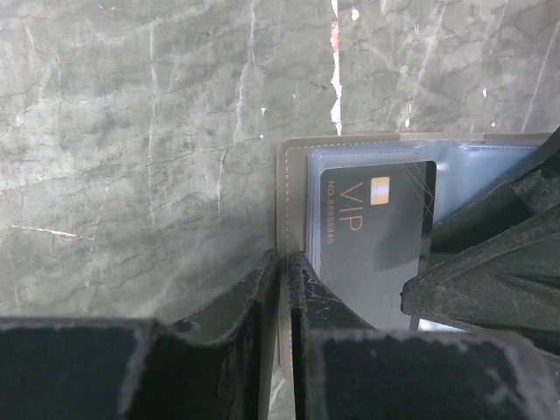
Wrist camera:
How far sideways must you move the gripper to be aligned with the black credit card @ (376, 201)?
right 3.7 cm

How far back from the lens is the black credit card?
around 15.3 cm

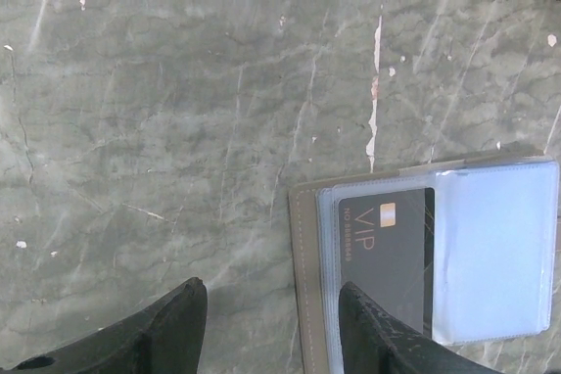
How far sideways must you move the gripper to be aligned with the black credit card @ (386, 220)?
right 5.2 cm

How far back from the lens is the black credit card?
around 20.0 cm

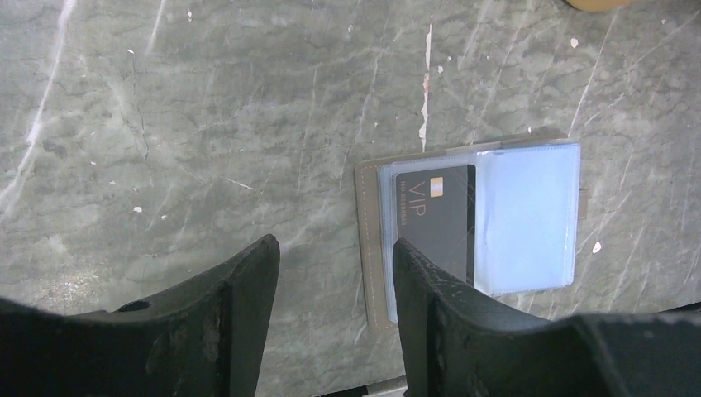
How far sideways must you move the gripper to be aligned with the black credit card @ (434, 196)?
right 5.4 cm

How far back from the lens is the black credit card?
around 20.4 cm

